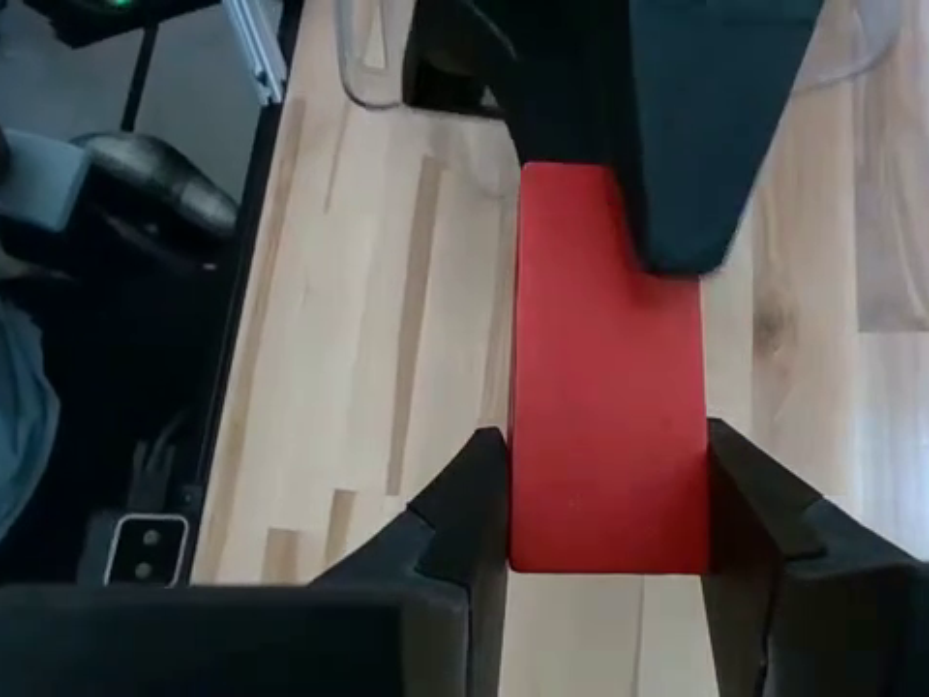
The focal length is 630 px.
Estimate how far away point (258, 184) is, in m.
0.456
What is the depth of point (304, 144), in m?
0.447
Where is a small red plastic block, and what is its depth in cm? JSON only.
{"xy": [610, 515], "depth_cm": 9.2}
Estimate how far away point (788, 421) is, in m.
0.275
